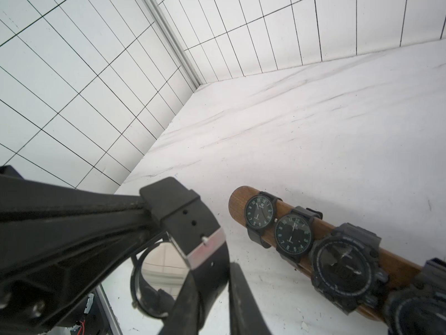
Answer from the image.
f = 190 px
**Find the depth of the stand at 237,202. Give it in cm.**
26.8

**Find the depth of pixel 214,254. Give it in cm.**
8.3

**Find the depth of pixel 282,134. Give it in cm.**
42.3

